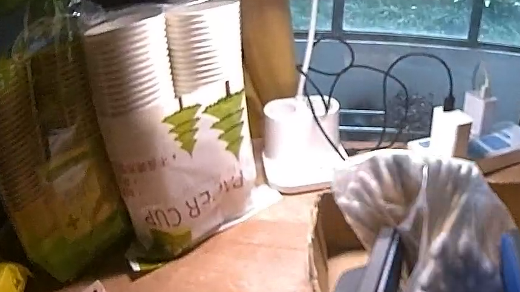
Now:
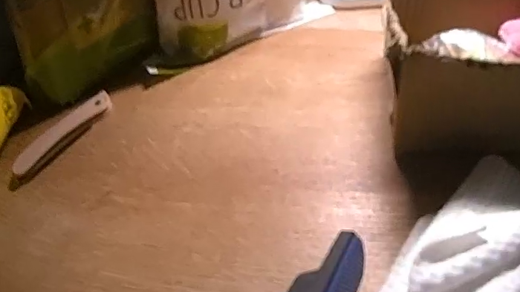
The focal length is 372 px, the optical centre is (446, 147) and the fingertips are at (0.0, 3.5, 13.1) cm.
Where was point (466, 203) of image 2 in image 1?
out of view
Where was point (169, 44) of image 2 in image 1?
[144, 239]
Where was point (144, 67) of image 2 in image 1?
[127, 260]
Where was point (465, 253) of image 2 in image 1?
out of view
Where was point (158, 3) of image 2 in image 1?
[130, 211]
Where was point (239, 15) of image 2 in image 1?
[199, 221]
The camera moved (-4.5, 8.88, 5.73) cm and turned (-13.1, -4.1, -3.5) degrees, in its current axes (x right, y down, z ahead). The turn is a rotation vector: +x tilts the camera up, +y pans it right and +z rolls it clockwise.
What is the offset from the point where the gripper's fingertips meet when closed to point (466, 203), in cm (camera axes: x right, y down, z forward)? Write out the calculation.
Match in image 1: out of view, so can't triangulate
Depth ≈ 16.1 cm
Right of the camera = (x - centre x) · depth / focal length = (466 - 446) · 16.1 / 372 = 0.9 cm
Down from the camera = (y - centre y) · depth / focal length = (203 - 147) · 16.1 / 372 = 2.4 cm
From the fingertips = (right, down, depth) - fingertips = (0.9, 2.4, 16.1) - (0.0, 3.5, 13.1) = (0.9, -1.1, 3.0) cm
Would closing now pinch that exact spot? no
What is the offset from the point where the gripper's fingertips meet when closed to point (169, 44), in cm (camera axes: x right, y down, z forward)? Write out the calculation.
Match in image 1: (144, 239)
Lens distortion: too large to triangulate
Depth ≈ 22.1 cm
Right of the camera ≈ -21.7 cm
Down from the camera ≈ -8.1 cm
From the fingertips = (right, down, depth) - fingertips = (-21.7, -8.1, 22.1) - (0.0, 3.5, 13.1) = (-21.7, -11.6, 9.0) cm
Would closing now pinch that exact spot? no
